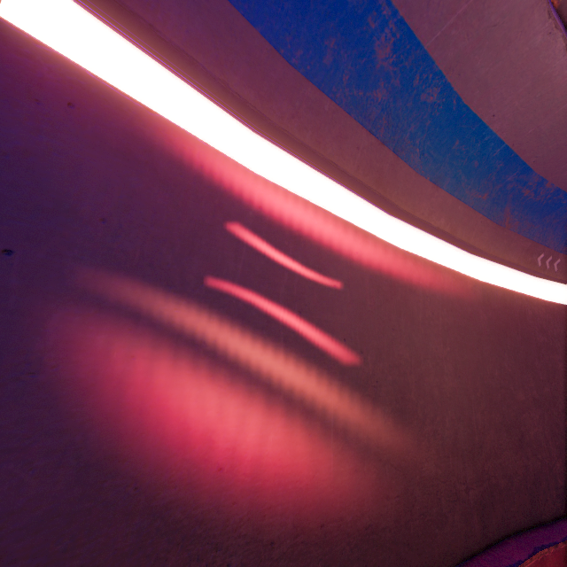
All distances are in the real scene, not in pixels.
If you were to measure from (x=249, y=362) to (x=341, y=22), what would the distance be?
206 inches

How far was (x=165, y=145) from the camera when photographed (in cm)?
333

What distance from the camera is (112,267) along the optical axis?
9.17 ft

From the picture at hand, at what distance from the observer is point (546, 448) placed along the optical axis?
8.13 m

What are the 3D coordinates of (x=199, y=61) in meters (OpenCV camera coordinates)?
(-1.04, -2.75, 3.51)

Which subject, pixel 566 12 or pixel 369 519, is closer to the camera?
pixel 369 519

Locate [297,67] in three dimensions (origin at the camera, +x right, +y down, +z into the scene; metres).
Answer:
(0.21, -3.28, 4.32)

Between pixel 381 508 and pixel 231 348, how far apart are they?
3908 millimetres

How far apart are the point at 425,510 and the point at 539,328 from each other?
758 centimetres

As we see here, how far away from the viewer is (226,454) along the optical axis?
131 inches

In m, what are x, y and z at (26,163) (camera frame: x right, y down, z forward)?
(-2.23, -1.04, 2.46)

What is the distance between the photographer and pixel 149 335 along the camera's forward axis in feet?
9.63

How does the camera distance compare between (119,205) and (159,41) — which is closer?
(119,205)

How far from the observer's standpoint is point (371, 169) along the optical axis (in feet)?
18.4

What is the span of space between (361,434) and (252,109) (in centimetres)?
539

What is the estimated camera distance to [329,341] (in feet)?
15.3

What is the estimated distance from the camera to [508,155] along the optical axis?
706 centimetres

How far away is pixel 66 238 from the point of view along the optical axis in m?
2.57

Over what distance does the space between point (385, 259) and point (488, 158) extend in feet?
12.8

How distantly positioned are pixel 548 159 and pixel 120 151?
9.88 metres

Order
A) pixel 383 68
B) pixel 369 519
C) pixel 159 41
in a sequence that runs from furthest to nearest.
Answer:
pixel 383 68 > pixel 369 519 > pixel 159 41

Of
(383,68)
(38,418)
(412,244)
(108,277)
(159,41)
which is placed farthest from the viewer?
(412,244)

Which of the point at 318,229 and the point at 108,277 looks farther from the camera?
the point at 318,229
